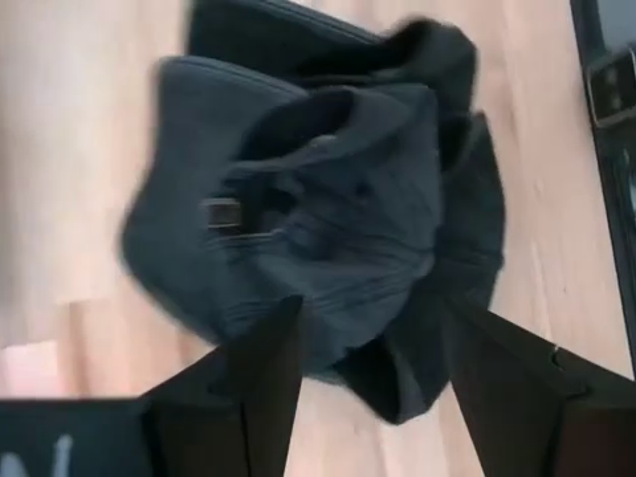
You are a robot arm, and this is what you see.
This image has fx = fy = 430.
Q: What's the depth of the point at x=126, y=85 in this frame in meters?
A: Roughly 0.337 meters
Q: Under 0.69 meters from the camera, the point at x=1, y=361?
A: Yes
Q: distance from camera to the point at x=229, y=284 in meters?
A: Roughly 0.280 meters
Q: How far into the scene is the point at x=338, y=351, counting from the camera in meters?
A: Roughly 0.252 meters
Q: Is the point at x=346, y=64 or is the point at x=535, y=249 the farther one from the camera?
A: The point at x=535, y=249
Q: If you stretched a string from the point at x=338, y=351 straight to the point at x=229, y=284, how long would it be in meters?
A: Roughly 0.083 meters
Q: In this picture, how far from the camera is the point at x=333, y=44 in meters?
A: Roughly 0.233 meters
